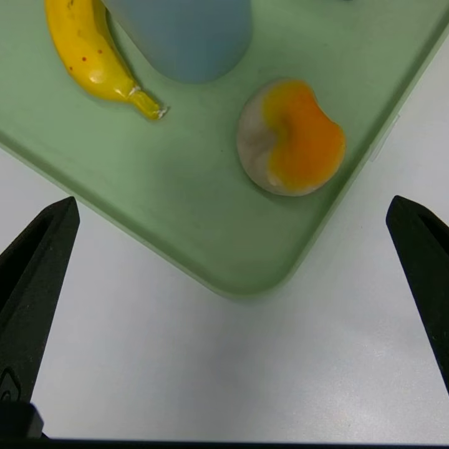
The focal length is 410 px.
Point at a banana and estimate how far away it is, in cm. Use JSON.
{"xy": [91, 60], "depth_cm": 23.5}
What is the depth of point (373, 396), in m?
0.222
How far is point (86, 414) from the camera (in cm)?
25.4
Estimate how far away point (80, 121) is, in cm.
26.6
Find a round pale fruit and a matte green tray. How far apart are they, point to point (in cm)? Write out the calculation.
Round pale fruit: pixel (291, 141), depth ≈ 19.6 cm
Matte green tray: pixel (153, 172), depth ≈ 25.3 cm
Offset across the image ≈ 7.4 cm
Depth offset = 25.3 - 19.6 = 5.7 cm
Straight-line distance = √(offset across the image² + depth offset²) = √(7.4² + 5.7²) = 9.3 cm
